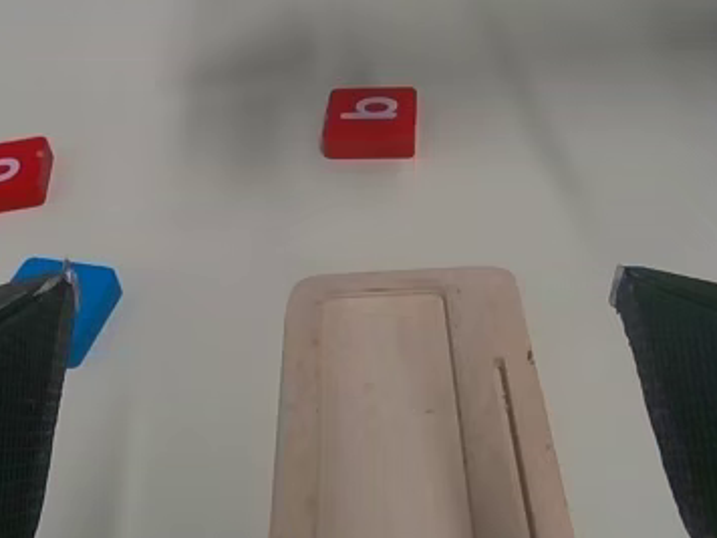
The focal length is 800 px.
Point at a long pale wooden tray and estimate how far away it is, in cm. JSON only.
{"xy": [415, 462], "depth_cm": 17.6}
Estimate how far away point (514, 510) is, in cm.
16.6
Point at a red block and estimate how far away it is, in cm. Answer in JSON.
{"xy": [5, 176], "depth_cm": 28.1}
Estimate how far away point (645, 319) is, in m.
0.097
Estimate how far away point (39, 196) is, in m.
0.277
